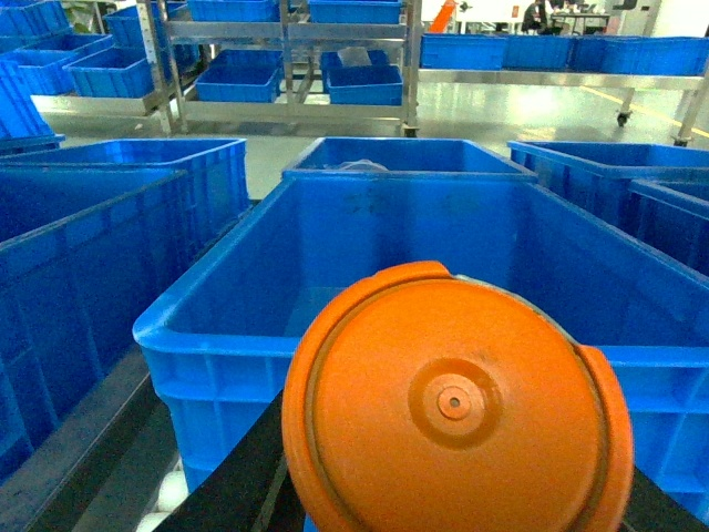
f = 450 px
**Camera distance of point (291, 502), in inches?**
2.7 inches

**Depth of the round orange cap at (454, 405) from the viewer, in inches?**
2.5 inches

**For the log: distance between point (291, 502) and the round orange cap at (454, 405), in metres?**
0.030 metres

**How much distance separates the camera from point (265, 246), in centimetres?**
40.9 centimetres

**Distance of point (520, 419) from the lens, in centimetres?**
6.3 centimetres

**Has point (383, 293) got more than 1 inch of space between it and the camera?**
Yes

